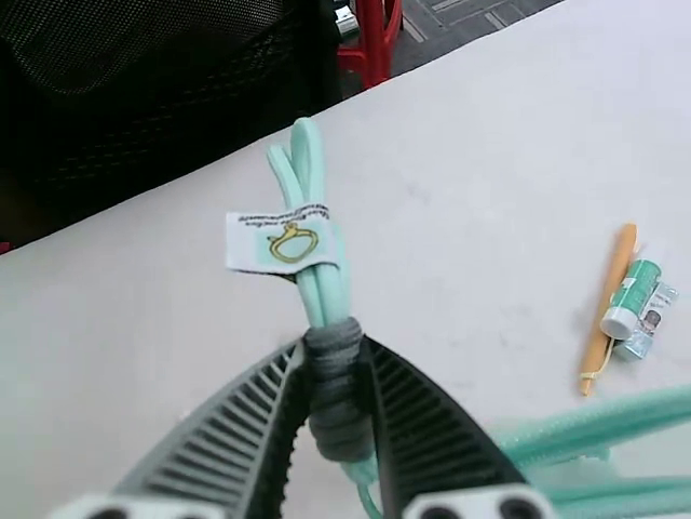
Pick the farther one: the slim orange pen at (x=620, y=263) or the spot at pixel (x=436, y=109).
the spot at pixel (x=436, y=109)

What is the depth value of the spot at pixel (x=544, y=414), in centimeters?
32.8 cm

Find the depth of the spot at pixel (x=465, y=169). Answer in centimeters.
41.7 cm

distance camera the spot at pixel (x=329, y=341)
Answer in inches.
5.2 in

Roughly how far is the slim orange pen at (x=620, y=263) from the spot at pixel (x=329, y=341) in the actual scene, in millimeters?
313 mm

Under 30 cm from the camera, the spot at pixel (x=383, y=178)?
no

